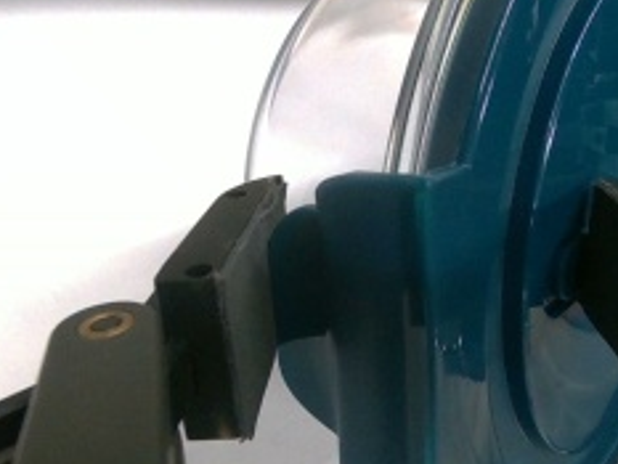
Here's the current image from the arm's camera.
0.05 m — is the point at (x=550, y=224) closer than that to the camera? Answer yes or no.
no
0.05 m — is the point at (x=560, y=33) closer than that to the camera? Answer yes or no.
no
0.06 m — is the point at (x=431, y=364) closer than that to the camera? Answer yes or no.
no
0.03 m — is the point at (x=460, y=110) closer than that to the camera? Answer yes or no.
no
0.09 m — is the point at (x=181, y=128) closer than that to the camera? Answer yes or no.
no
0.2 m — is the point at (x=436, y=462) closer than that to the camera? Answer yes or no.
yes
